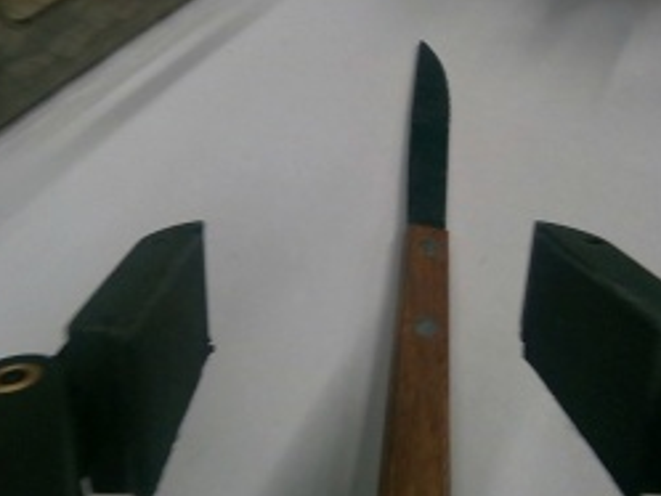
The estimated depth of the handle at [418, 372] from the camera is 5.7 in.
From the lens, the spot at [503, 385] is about 6.2 in away.
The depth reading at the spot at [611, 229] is 7.7 in.
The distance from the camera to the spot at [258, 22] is 9.6 in.
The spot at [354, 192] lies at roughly 7.5 in from the camera.
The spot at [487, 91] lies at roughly 9.1 in from the camera.
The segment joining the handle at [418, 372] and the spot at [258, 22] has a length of 6.7 in.
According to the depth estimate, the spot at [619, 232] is 7.7 in from the camera.
